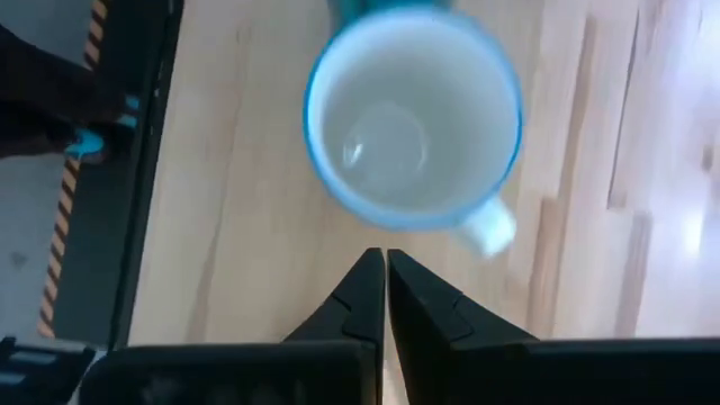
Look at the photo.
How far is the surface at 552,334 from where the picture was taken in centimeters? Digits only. 30.3
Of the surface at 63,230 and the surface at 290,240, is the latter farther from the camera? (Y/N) N
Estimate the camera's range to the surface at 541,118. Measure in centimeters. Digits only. 30.0
